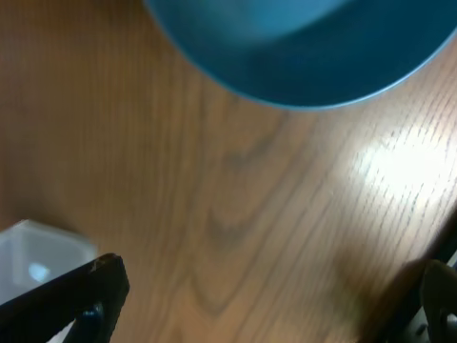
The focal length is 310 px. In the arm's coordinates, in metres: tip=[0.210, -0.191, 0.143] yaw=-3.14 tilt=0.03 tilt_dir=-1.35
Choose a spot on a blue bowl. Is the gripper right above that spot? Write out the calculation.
Blue bowl: at (305, 53)
Going straight down, the gripper lands at: (272, 137)
Error right in the image ~ 0.021 m
Error up in the image ~ 0.061 m
Image right, in the arm's axes = (cos(yaw), sin(yaw)) = (cos(-3.14), sin(-3.14)) = (-1.000, -0.002)
Image up, in the arm's axes = (-sin(yaw), cos(yaw)) = (0.002, -1.000)
Move = error right * image right + error up * image up = 0.021 * (-1.000, -0.002) + 0.061 * (0.002, -1.000) = (-0.021, -0.061) m
New position = tip + move = (0.210, -0.191) + (-0.021, -0.061) = (0.189, -0.252) m
Distance to move = sqrt((-0.021)**2 + (-0.061)**2) = 0.065 m
Lined up (within 0.02 m)? 0.065 >= 0.02, so no
